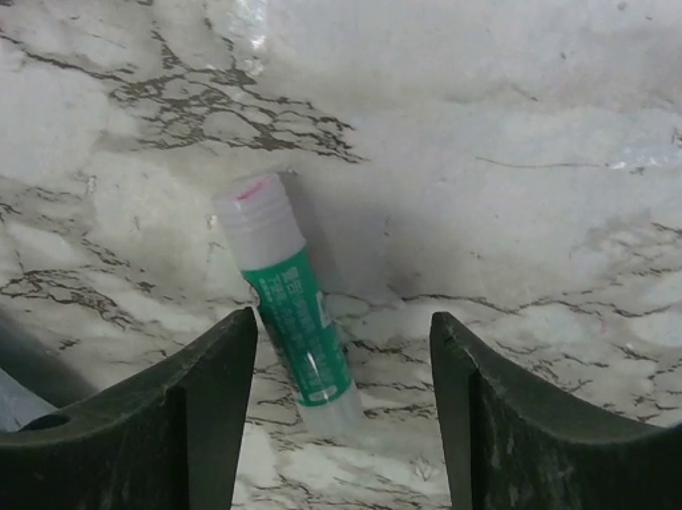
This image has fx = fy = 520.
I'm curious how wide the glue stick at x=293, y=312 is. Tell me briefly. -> Something like 1.8 cm.
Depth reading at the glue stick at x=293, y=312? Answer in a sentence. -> Its depth is about 14.8 cm.
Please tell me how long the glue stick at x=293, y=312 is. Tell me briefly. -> 8.4 cm.
